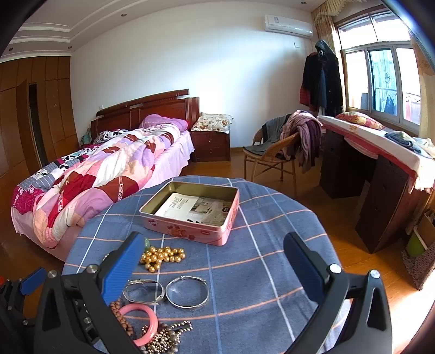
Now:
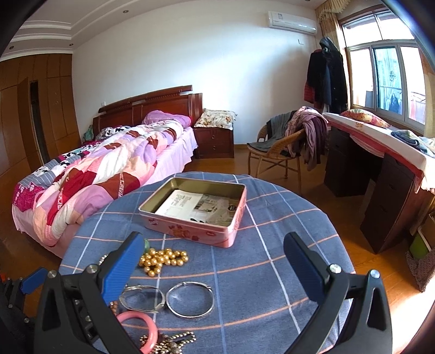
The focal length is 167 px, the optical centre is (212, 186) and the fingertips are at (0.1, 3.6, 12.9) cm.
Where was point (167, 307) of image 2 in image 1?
[166, 298]
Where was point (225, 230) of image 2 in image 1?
[219, 229]
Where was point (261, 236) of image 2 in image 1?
[253, 235]
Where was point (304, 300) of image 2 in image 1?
[291, 293]
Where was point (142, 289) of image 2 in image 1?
[144, 283]
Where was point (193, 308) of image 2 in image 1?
[189, 300]
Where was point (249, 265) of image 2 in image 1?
[241, 261]
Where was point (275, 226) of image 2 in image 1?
[265, 226]
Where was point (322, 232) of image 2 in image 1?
[310, 231]
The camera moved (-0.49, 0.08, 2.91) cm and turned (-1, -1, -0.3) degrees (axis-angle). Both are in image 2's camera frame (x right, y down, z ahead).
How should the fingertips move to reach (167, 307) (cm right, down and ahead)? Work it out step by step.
Same point in image 1: (166, 298)
Lens distortion: too large to triangulate
Estimated depth ≈ 18.4 cm
Right of the camera ≈ -6.3 cm
Down from the camera ≈ 17.0 cm
Offset = (right, down, depth) − fingertips = (-6.3, 17.0, 18.4) − (0.1, 3.6, 12.9) = (-6.4, 13.4, 5.5) cm
Would the fingertips close on that exact spot? no
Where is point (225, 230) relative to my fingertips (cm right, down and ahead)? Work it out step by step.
Same point in image 1: (219, 229)
Lens distortion: small
With the camera's turn undone = (219, 229) rotated by (1, 1, 0.3) degrees = (222, 226)
Disparity in y = 226 − 230 = -4 px, too small to triangulate
Estimated depth ≈ 26.1 cm
Right of the camera ≈ 2.2 cm
Down from the camera ≈ 7.0 cm
Offset = (right, down, depth) − fingertips = (2.2, 7.0, 26.1) − (0.1, 3.6, 12.9) = (2.1, 3.4, 13.2) cm
Would the fingertips close on that exact spot? no
